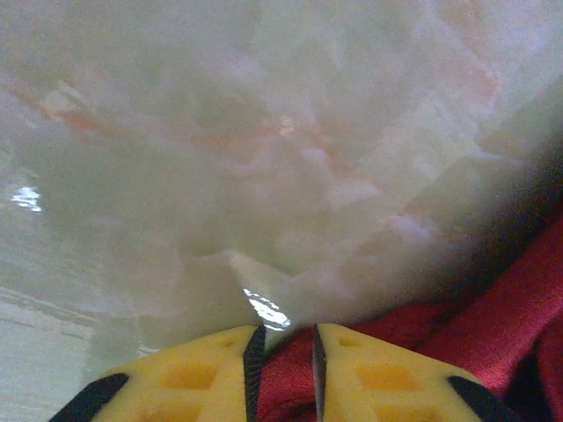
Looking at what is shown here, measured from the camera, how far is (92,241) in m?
0.065

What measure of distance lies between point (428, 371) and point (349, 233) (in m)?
0.033

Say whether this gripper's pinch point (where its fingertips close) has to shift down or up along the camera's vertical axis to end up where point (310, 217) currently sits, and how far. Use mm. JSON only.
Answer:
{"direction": "up", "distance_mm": 28}

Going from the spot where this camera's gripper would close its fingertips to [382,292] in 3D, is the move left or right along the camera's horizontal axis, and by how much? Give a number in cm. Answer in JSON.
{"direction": "right", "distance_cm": 2.7}

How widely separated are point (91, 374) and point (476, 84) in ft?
0.357

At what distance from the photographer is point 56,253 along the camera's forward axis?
0.212 feet

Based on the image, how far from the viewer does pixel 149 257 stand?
7.0 centimetres

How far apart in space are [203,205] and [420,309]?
0.071 meters

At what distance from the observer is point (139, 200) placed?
2.51 inches

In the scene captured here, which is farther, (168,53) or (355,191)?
(355,191)

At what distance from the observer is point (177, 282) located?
7.6cm

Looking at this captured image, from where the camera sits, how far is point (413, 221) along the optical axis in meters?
0.086

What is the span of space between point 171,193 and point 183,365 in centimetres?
3.5

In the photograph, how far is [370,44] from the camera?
61 mm

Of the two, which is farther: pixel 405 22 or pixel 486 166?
pixel 486 166

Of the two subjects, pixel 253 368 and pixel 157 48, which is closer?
pixel 157 48

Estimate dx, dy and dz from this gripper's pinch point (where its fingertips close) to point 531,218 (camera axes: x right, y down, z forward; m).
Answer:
(0.071, -0.028, 0.003)

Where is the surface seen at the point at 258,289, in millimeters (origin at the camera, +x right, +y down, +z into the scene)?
(-6, 19, 83)

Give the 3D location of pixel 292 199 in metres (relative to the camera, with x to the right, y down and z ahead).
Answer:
(0.002, -0.002, 0.073)

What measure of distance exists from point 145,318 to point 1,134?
4.6 cm

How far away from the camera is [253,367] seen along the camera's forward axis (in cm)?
7.8

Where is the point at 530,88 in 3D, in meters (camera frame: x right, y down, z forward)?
(0.055, -0.027, 0.075)

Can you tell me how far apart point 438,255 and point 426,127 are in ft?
0.129

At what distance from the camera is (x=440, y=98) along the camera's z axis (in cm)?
7.0

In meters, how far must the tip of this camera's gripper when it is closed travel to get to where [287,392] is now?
0.021
